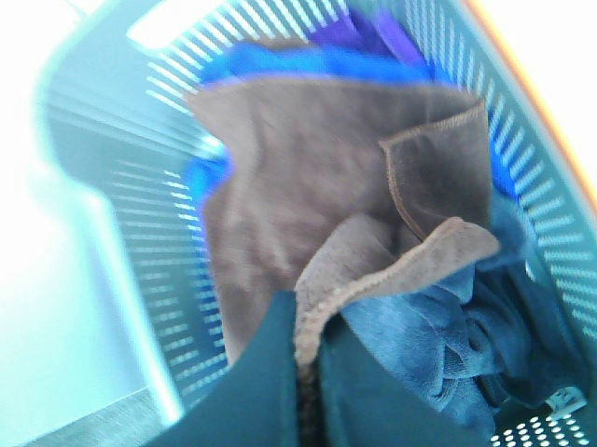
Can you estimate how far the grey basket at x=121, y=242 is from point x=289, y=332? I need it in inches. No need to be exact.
10

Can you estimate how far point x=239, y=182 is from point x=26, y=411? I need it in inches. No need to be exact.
8

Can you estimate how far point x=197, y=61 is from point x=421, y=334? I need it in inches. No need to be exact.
11

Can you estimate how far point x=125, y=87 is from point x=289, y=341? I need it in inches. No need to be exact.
12

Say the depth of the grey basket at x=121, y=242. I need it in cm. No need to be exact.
31

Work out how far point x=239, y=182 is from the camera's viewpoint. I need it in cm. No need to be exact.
39

